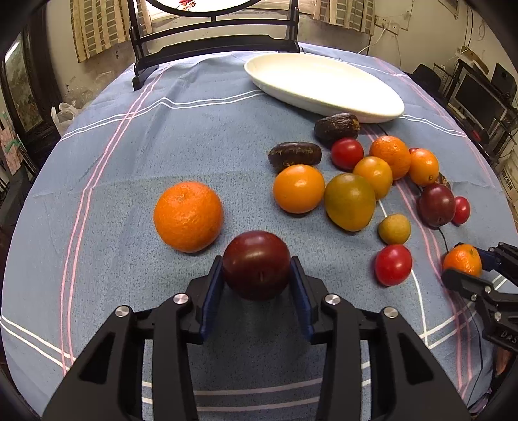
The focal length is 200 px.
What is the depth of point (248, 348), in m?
0.10
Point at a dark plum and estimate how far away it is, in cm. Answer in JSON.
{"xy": [256, 264], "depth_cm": 9.2}
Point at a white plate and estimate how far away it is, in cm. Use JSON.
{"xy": [323, 84], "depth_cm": 26.7}
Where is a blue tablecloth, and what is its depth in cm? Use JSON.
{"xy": [129, 145], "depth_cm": 18.6}
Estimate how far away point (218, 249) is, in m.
0.13
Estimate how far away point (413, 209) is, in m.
0.15
